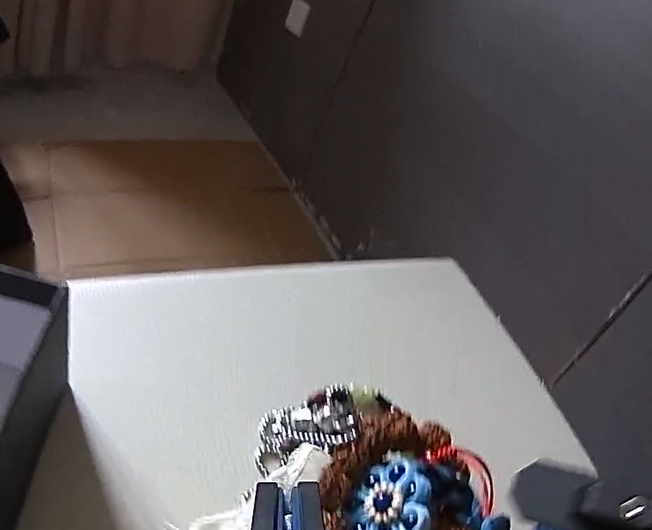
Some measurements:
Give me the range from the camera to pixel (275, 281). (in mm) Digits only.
300
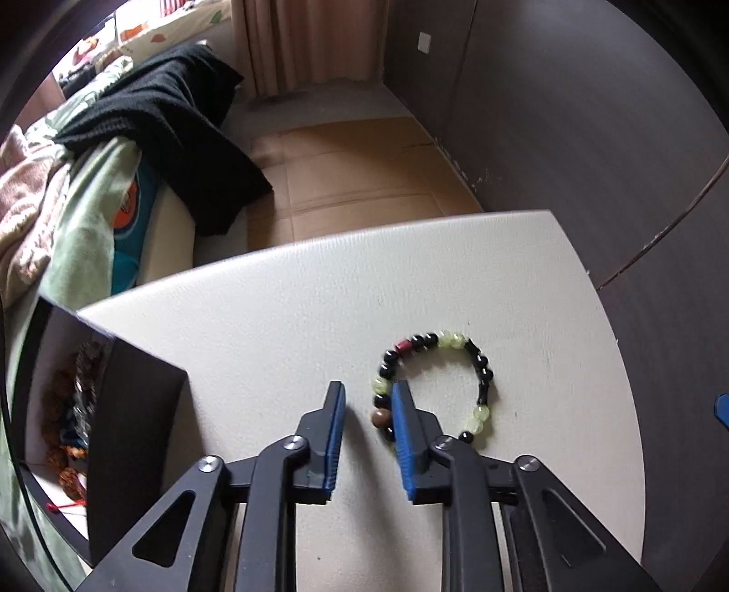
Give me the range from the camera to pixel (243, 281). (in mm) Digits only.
149
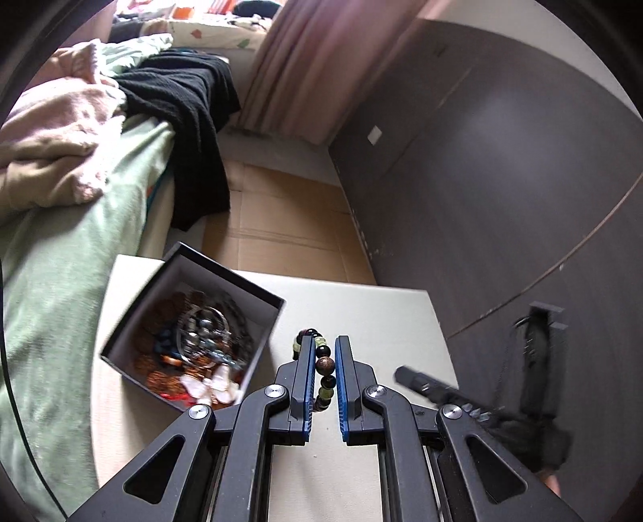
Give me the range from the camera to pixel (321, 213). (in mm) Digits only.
1124
